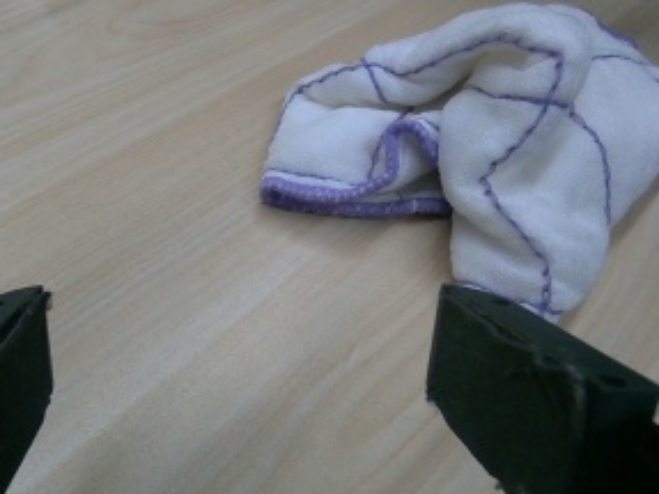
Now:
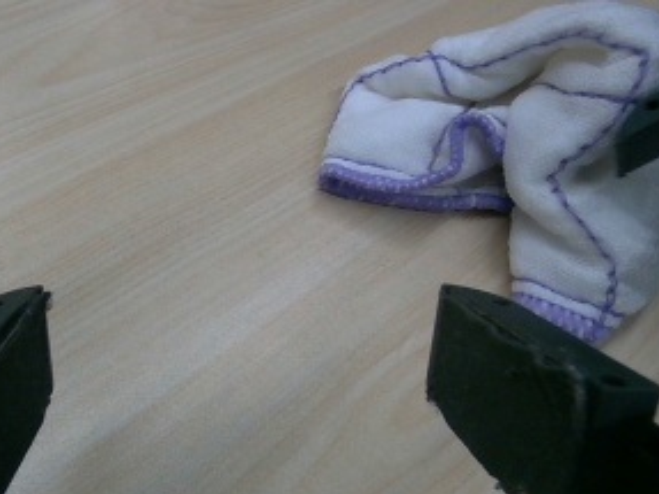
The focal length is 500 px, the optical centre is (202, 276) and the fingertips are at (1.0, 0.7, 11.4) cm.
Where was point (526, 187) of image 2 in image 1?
[460, 190]
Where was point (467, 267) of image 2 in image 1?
[411, 273]
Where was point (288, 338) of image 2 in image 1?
[233, 358]
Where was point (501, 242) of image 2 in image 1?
[444, 245]
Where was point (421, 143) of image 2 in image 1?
[359, 151]
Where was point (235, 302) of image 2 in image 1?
[180, 323]
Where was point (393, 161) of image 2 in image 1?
[332, 171]
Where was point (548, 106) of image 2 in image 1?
[477, 110]
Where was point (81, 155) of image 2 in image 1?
[24, 180]
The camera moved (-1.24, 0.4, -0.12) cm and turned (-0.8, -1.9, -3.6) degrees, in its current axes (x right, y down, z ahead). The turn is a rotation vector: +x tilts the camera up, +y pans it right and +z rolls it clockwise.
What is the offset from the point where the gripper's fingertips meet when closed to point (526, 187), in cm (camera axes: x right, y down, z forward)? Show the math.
In image 1: (460, 190)
Lens distortion: small
With the camera's turn undone = (460, 190) rotated by (0.8, 1.9, 3.6) degrees = (487, 198)
Disparity in x = 487 − 526 = -39 px
Pixels from centre = 487 − 202 = 285 px
Depth = (focal length × move right − pixels from centre × move ahead) / disparity = (500 × (-1.24) − 285 × (-0.12)) / (-39) = (-620 − (-34.2)) / (-39) = -585.8 / (-39) = 15.0 cm
Right of the camera = (x − centre x) × depth / focal length = (526 − 202) × 15.0 / 500 = 9.7 cm
Down from the camera = (y − centre y) × depth / focal length = (187 − 276) × 15.0 / 500 = -2.7 cm
Offset = (right, down, depth) − fingertips = (9.7, -2.7, 15.0) − (1.0, 0.7, 11.4) = (8.7, -3.4, 3.6) cm
Between the fingers? no
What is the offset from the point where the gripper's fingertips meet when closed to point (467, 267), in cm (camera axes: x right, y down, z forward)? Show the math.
In image 1: (411, 273)
Lens distortion: small
With the camera's turn undone = (411, 273) rotated by (0.8, 1.9, 3.6) degrees = (431, 280)
Disparity in x = 431 − 467 = -36 px
Pixels from centre = 431 − 202 = 229 px
Depth = (focal length × move right − pixels from centre × move ahead) / disparity = (500 × (-1.24) − 229 × (-0.12)) / (-36) = (-620 − (-27.48)) / (-36) = -592.52 / (-36) = 16.5 cm
Right of the camera = (x − centre x) × depth / focal length = (467 − 202) × 16.5 / 500 = 8.7 cm
Down from the camera = (y − centre y) × depth / focal length = (267 − 276) × 16.5 / 500 = -0.3 cm
Offset = (right, down, depth) − fingertips = (8.7, -0.3, 16.5) − (1.0, 0.7, 11.4) = (7.7, -1.0, 5.1) cm
Between the fingers? no
